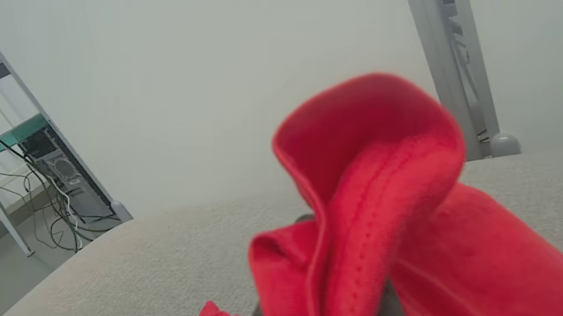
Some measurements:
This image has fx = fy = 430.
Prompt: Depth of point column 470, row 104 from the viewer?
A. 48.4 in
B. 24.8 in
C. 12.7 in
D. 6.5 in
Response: B

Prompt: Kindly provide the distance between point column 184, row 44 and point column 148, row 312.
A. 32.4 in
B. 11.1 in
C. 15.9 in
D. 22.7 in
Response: D

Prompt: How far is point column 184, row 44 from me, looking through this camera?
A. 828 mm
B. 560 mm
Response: A

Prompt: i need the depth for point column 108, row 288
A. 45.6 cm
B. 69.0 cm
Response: A

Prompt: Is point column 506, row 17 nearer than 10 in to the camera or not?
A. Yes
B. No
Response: B

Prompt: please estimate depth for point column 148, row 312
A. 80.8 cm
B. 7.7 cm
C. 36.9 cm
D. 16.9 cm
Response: C

